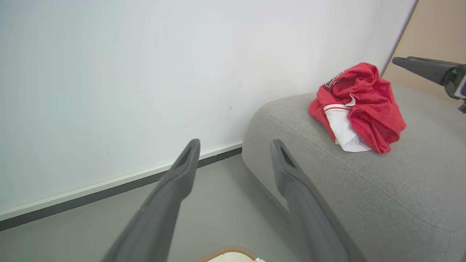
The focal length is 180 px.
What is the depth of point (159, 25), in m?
0.409
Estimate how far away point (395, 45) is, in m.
1.122
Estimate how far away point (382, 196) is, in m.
0.321
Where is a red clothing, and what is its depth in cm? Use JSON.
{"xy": [374, 115], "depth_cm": 36.7}
